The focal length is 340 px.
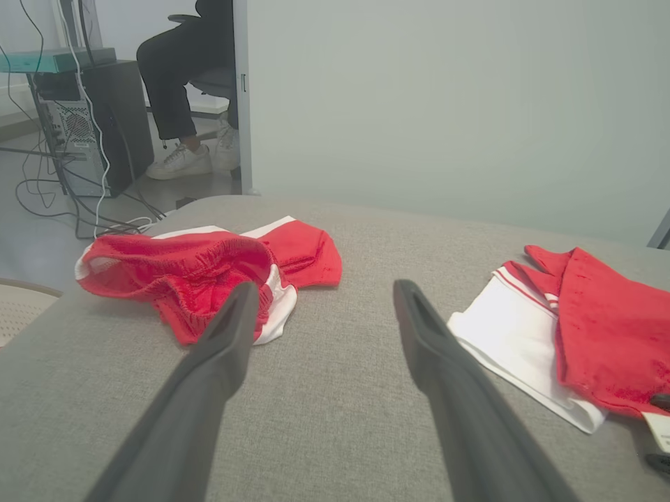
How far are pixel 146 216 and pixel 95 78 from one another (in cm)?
50.7

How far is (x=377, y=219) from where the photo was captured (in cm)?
48.7

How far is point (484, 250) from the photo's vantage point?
424 mm

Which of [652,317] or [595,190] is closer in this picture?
[652,317]

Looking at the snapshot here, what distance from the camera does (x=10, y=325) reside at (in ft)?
2.20

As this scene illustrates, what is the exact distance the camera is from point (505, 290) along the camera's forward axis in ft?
1.10

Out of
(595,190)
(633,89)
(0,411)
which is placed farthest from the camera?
(595,190)

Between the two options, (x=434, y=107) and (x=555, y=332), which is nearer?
(x=555, y=332)

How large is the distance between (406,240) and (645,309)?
24.2 centimetres

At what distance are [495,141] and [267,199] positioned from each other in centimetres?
51.1

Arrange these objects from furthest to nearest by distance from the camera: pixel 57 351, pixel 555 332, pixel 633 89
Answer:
pixel 633 89
pixel 555 332
pixel 57 351

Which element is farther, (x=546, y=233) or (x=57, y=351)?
(x=546, y=233)

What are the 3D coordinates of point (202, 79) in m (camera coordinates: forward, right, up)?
(1.499, -0.577, 0.746)

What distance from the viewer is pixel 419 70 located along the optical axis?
704 mm

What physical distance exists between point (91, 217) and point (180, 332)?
4.090ft

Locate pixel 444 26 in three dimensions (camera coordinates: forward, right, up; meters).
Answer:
(0.660, 0.207, 0.427)

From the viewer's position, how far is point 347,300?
0.32m

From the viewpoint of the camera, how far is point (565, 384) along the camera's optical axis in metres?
0.23

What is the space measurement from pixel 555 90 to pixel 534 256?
1.558 feet

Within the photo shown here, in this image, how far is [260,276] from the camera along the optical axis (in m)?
0.30

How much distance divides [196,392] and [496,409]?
58mm

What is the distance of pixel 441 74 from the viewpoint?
700 mm

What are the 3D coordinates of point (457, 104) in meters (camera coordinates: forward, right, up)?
(0.722, 0.253, 0.303)
